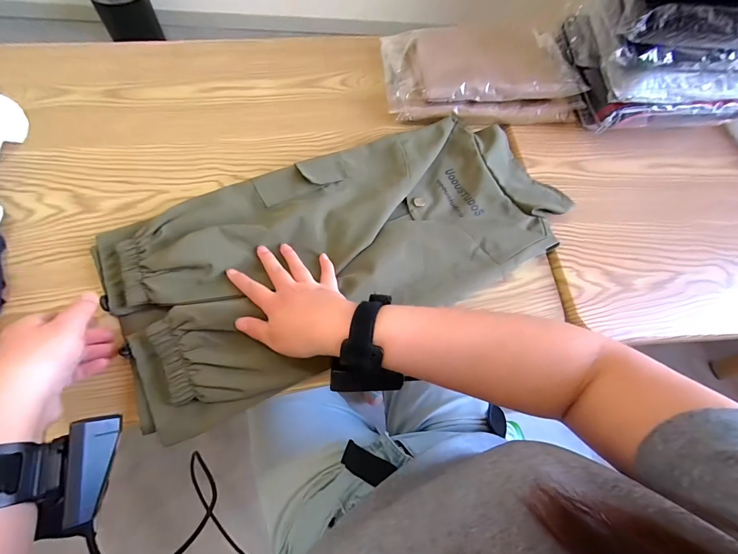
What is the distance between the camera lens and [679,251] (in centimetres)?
47.8

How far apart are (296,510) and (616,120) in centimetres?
71.4

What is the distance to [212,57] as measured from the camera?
55.8 cm

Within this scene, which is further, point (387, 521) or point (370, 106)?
point (370, 106)

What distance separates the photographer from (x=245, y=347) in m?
0.338

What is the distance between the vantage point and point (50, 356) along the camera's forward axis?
0.252m

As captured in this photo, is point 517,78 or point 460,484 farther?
point 517,78

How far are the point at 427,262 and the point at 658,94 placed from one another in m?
0.404

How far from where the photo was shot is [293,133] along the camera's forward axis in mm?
503

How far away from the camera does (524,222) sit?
44.7cm

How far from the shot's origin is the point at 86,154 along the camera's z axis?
0.453 m

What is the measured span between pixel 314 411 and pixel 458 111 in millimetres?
539

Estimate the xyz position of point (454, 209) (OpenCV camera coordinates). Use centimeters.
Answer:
(11.5, -9.1, 45.6)

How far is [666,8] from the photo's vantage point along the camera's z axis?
0.399 m

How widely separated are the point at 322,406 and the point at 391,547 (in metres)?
0.394

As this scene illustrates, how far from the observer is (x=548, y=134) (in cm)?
54.1

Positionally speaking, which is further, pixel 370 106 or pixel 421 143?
pixel 370 106

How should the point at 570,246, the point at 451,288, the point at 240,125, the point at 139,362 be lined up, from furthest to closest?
the point at 240,125
the point at 570,246
the point at 451,288
the point at 139,362

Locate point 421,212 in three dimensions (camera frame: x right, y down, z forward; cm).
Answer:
(7.0, -8.6, 45.0)

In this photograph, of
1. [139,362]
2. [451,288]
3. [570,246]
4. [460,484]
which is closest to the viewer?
[460,484]

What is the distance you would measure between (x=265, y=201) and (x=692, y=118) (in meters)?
0.649

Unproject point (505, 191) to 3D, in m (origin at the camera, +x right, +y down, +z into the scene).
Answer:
(0.187, -0.118, 0.462)

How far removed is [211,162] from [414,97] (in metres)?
0.312
